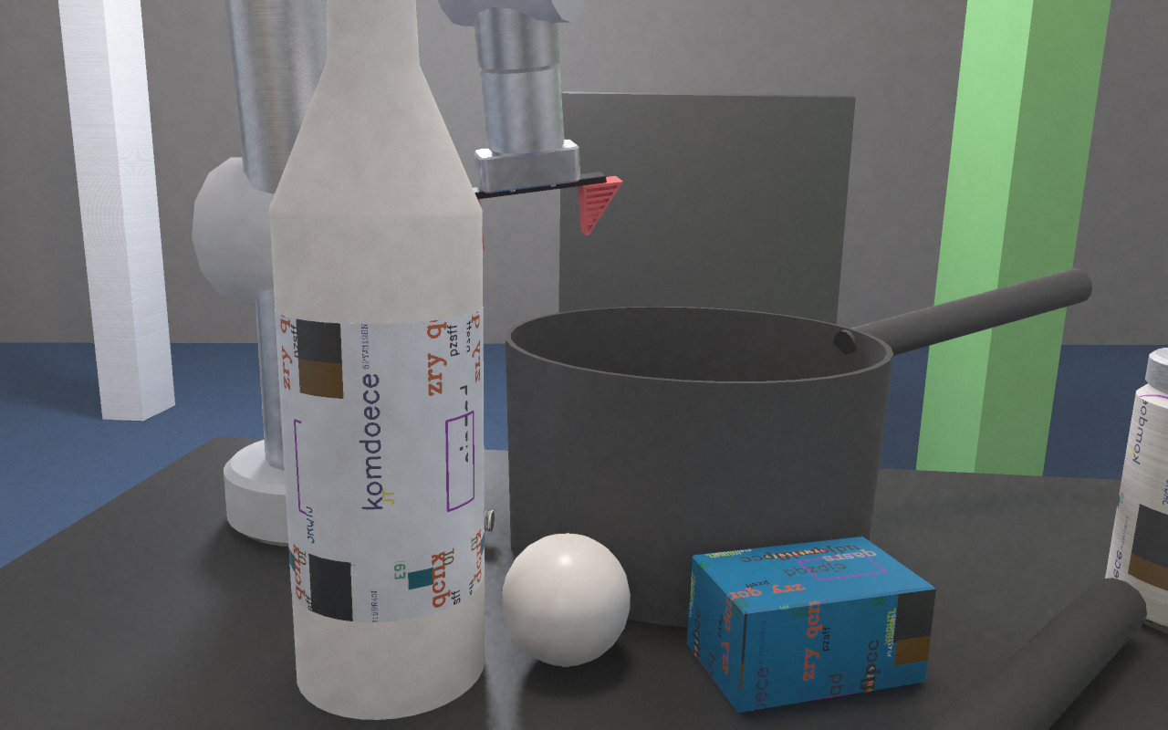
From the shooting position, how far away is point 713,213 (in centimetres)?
216.8

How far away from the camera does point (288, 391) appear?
31.5 cm

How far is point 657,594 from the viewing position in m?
0.400

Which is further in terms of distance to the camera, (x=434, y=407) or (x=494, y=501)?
(x=494, y=501)

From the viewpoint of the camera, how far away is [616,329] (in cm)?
55.9

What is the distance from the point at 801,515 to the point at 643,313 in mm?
202

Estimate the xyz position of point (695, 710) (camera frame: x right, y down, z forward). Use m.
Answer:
(0.043, 0.133, 0.341)

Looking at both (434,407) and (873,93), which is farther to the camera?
(873,93)

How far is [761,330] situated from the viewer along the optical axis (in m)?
0.551

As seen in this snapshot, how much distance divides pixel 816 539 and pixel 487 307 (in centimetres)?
364.2

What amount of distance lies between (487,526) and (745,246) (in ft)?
5.891

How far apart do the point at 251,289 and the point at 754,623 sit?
31.2cm

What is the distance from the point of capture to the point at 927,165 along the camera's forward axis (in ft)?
13.188

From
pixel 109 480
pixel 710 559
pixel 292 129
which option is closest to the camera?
pixel 710 559

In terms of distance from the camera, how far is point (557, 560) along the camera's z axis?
1.154 feet

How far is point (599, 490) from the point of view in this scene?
399 mm

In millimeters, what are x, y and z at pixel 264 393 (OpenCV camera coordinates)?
(-177, 16, 490)

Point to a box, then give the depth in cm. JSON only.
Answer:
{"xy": [808, 621], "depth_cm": 33.8}
